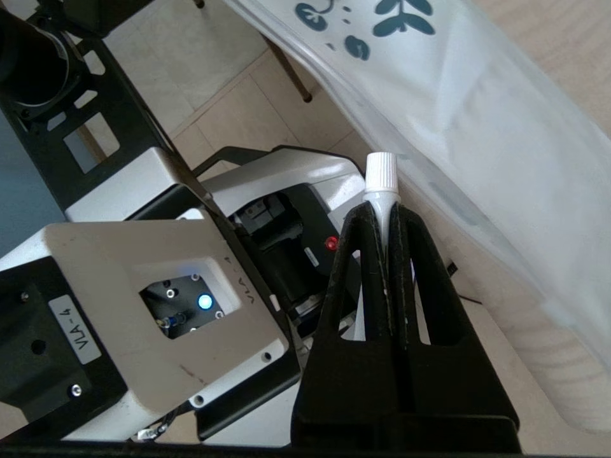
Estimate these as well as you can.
- depth order the surface at [151, 336] vs the small white toiletry tube seen at [380, 180] - farther: The surface at [151, 336].
- camera range to the surface at [200, 263]: 44.3 cm.
- distance from camera to the surface at [154, 268]: 35.4 cm.
- straight-line distance the small white toiletry tube seen at [380, 180] to the surface at [158, 240]: 29.4 cm.
- distance from the surface at [93, 152] to the surface at [232, 267]: 24.4 cm.
